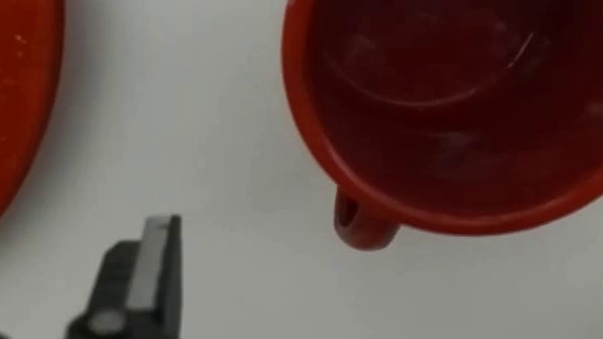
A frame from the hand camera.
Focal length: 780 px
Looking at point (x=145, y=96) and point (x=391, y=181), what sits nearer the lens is point (x=391, y=181).
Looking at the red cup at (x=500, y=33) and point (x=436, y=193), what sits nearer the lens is point (x=436, y=193).
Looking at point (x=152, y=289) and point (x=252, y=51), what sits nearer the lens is point (x=152, y=289).
